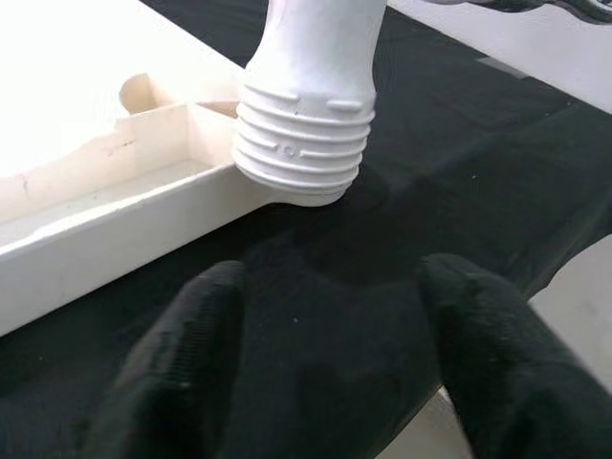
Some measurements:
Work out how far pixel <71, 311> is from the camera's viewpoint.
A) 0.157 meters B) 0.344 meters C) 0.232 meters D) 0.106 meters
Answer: A)
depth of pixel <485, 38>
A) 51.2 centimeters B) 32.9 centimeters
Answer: A)
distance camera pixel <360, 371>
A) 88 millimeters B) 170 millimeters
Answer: B)
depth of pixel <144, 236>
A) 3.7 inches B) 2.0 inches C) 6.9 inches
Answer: C)
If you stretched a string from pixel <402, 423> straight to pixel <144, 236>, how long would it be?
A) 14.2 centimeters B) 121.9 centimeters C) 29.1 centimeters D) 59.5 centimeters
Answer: A)
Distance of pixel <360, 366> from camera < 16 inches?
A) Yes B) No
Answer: A)
